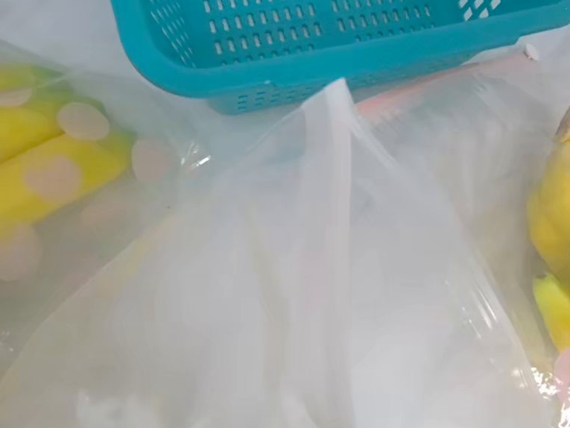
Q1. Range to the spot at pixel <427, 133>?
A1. 358 mm

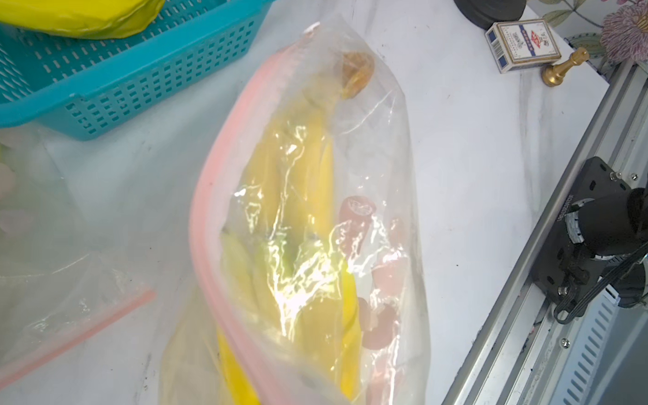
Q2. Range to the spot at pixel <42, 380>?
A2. 213 mm

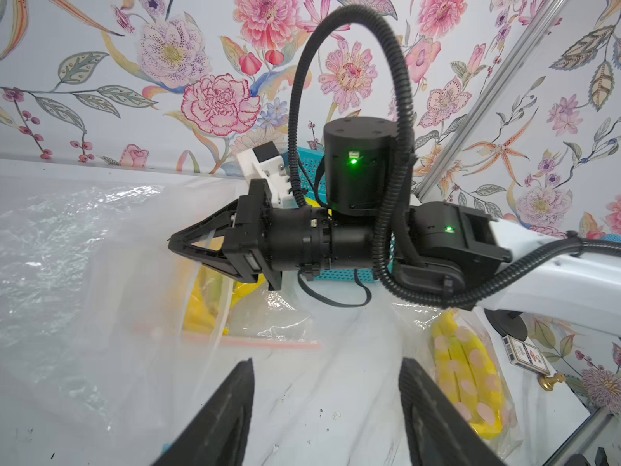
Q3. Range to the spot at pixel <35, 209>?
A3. 450 mm

